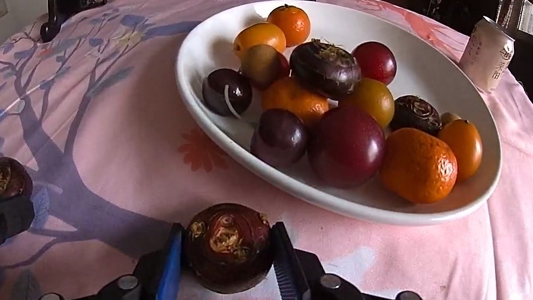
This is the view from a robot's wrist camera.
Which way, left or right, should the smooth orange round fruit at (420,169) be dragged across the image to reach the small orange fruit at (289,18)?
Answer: left
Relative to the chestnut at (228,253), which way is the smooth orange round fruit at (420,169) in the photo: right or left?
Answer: right
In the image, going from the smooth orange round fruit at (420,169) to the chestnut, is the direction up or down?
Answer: down
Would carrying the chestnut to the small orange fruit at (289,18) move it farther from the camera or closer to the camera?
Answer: farther
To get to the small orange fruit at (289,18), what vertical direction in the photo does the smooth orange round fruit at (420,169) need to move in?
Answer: up
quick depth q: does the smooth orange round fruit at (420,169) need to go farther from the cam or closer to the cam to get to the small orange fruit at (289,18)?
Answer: farther
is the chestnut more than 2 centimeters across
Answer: yes
